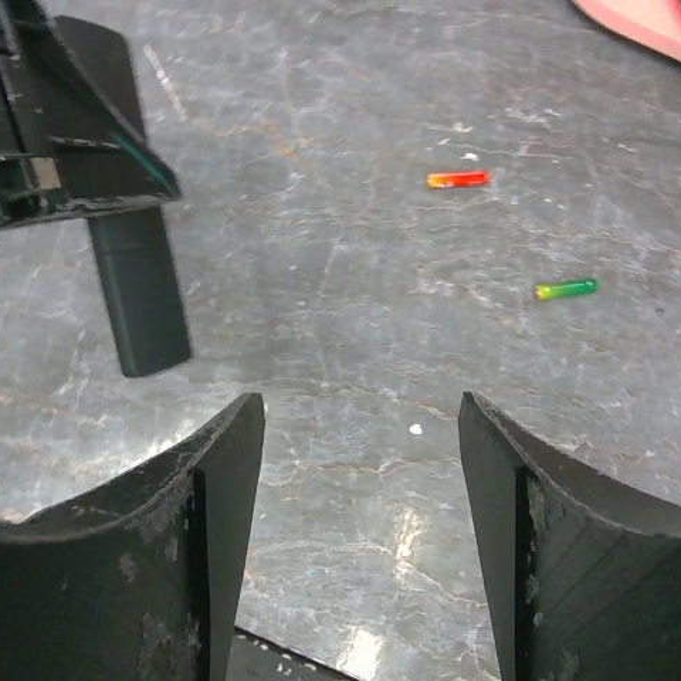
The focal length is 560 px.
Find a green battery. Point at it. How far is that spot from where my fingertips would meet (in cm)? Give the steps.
Where the fingertips would meet: pixel (359, 409), depth ≈ 14.9 cm
Green battery: pixel (566, 290), depth ≈ 38.0 cm
Forward = object depth − fingertip depth = 38.0 − 14.9 = 23.1 cm
Right of the fingertips ≈ 13.9 cm
Down from the fingertips ≈ -5.3 cm
Distance = √(forward² + right² + down²) = √(23.1² + 13.9² + (-5.3)²) = 27.5 cm
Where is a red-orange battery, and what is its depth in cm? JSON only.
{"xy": [457, 179], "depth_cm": 39.3}
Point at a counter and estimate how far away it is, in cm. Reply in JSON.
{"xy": [341, 311], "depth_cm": 37.4}
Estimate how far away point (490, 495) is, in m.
0.117
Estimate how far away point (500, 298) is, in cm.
38.4
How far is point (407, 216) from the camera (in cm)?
39.3
